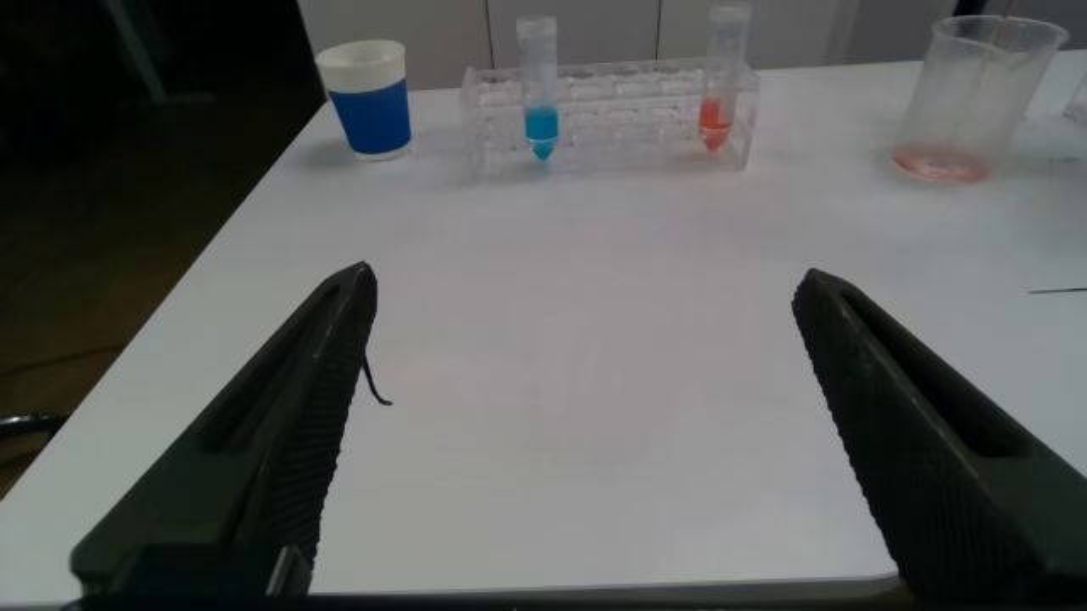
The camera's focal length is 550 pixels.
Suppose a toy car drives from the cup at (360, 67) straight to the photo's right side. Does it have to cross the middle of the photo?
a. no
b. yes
b
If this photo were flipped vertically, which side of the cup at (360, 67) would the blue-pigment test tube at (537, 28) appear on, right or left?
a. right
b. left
a
